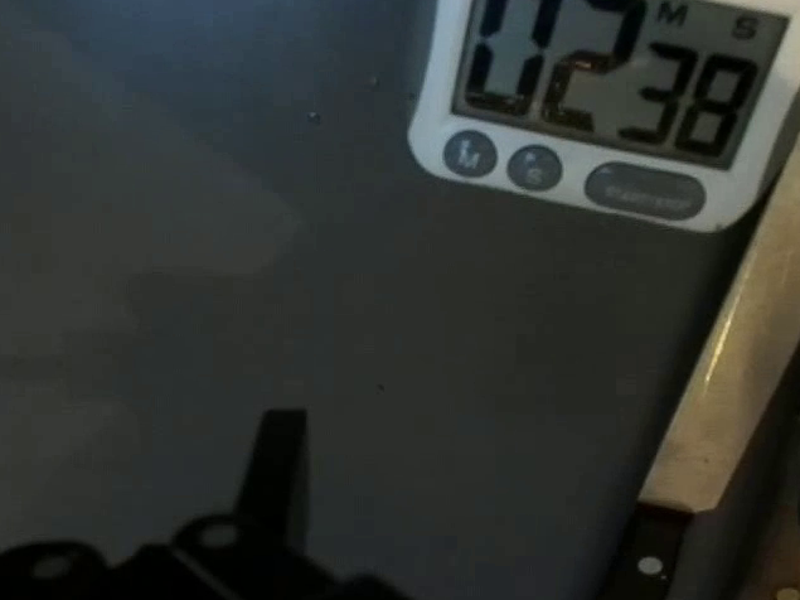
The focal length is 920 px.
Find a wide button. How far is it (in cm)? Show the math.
Location: (662, 194)
Edge pixels: (587, 179), (703, 202)
Size in pixels = √((703 − 587)² + (202 − 179)²) = 118 px
Real size ≈ 2.6 cm
Distance = focal length × real size / size in pixels = 920 × 2.6 / 118 = 20.3 cm
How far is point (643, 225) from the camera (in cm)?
23.7
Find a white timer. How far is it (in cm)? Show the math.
Location: (629, 27)
Edge pixels: (431, 25), (794, 99)
Size in pixels = √((794 − 431)² + (99 − 25)²) = 370 px
Real size ≈ 7.7 cm
Distance = focal length × real size / size in pixels = 920 × 7.7 / 370 = 19.1 cm
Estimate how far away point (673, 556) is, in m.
0.28
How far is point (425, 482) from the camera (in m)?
0.30
